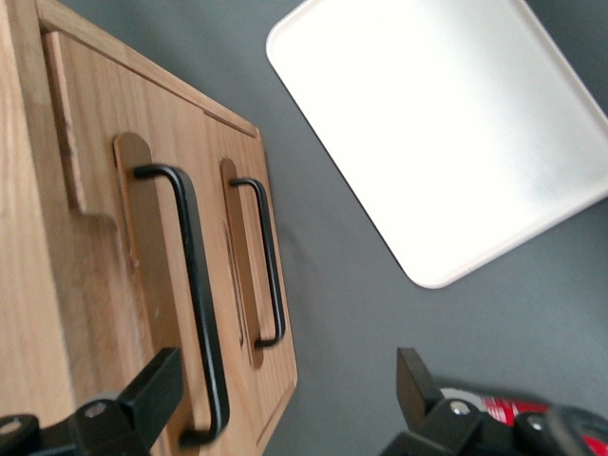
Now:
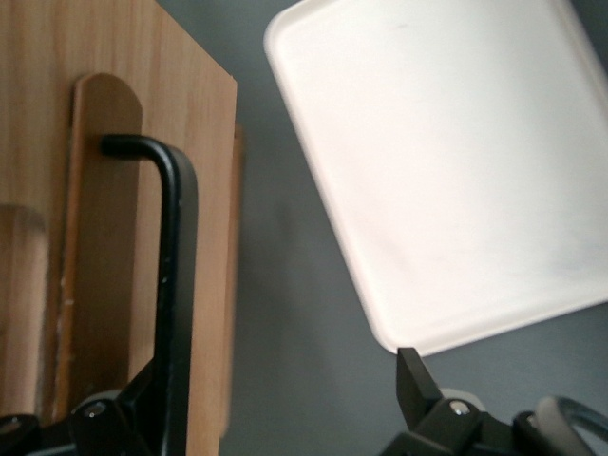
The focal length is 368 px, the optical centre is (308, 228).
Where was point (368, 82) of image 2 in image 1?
[359, 69]
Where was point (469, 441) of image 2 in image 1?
on the gripper
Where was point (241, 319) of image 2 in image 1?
[292, 286]
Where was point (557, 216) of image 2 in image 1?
[532, 149]
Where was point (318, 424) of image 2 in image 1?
[372, 356]
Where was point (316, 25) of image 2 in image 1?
[307, 29]
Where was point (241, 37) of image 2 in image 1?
[244, 50]
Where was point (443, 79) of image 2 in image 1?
[421, 55]
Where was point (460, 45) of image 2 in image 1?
[429, 24]
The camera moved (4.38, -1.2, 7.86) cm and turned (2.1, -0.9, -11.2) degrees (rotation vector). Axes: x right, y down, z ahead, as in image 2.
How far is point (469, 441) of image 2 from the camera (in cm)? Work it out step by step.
Same point in image 1: it moves with the camera, so can't triangulate
Depth by eye ≈ 8.4 cm
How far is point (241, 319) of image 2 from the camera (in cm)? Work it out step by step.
Same point in image 1: (292, 286)
Lens distortion: small
Corrected for the turn = (292, 286) rotated by (-2.1, 0.9, 11.2) degrees = (285, 296)
Disparity in x = 285 − 241 = 44 px
Pixels from centre = 285 − 308 = -23 px
Depth = (focal length × move right − pixels from centre × move ahead) / disparity = (368 × 4.38 − (-23) × 7.86) / 44 = (1611.84 − (-180.78)) / 44 = 1792.62 / 44 = 40.7 cm
